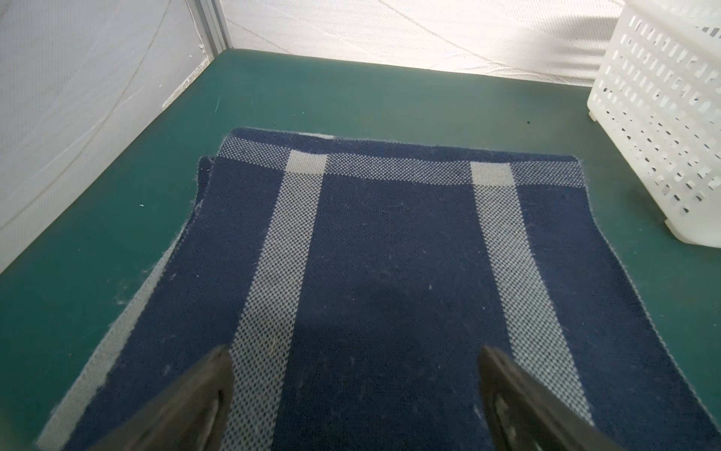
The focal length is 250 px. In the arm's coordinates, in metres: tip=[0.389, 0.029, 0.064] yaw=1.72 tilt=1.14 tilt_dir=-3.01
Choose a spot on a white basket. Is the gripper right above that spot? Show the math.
White basket: pixel (654, 100)
Where the gripper would land: (355, 380)
Error right in the picture ≈ 0.254 m
Error up in the picture ≈ 0.187 m
Picture right, in the arm's axes = (cos(yaw), sin(yaw)) = (cos(1.72), sin(1.72)) = (-0.149, 0.989)
Picture up, in the arm's axes = (-sin(yaw), cos(yaw)) = (-0.989, -0.149)
Move = error right × picture right + error up × picture up = 0.254 × (-0.149, 0.989) + 0.187 × (-0.989, -0.149) = (-0.223, 0.223) m
Goal = tip + move = (0.389, 0.029) + (-0.223, 0.223) = (0.166, 0.252) m
Distance to move = √((-0.223)² + 0.223²) = 0.315 m
Lined up (within 0.02 m)? 0.315 ≥ 0.02, so no
